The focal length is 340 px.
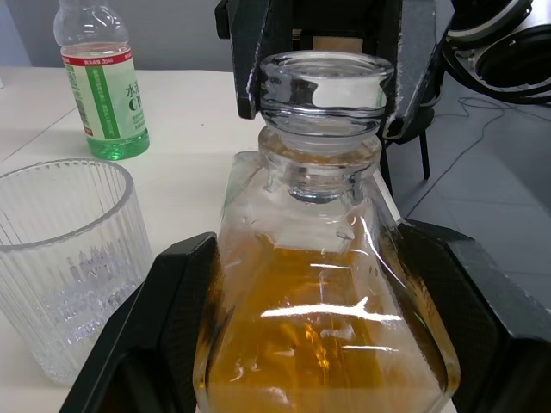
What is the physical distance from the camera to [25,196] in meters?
0.16

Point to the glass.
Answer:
[65, 257]

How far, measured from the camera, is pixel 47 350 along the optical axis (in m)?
0.15

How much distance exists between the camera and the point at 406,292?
79 mm

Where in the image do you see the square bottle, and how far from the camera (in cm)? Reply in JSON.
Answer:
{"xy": [324, 301], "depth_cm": 7.8}

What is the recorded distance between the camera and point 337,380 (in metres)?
0.07

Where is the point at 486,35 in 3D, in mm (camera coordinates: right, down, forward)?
(152, -120, 235)

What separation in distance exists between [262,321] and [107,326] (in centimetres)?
3.1

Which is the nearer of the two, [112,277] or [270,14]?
[270,14]

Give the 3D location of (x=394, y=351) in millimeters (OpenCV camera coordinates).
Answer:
(25, 30, 70)

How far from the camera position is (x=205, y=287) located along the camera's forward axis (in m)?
0.08

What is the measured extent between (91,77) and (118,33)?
4.9 cm

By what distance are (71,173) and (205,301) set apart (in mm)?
128

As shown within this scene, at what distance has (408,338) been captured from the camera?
0.07m

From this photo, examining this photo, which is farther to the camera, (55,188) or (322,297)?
(55,188)

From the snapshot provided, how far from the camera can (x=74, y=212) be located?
0.573 feet

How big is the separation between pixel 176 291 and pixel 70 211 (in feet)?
0.45

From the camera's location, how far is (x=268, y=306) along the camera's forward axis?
0.08m

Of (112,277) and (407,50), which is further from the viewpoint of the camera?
(112,277)
